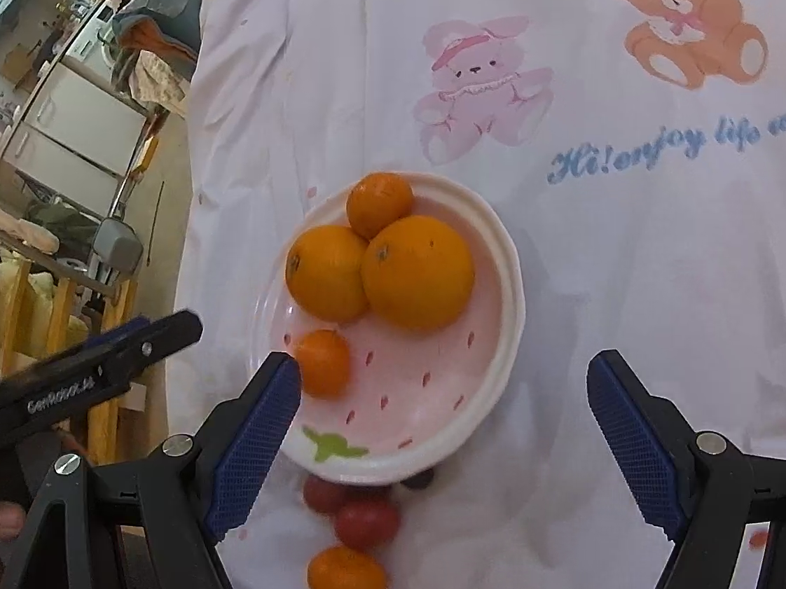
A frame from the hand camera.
A straight line from the small orange at (419, 274) to the white sheet at (672, 265) would be 130 millimetres long.
Along the camera's viewing axis, the small dark round fruit at (322, 495) is 218 millimetres out.
Side to side, the width of the small orange at (419, 274) is about 61 millimetres.
Along the camera's viewing axis, the white sheet at (672, 265) is 195 millimetres out.
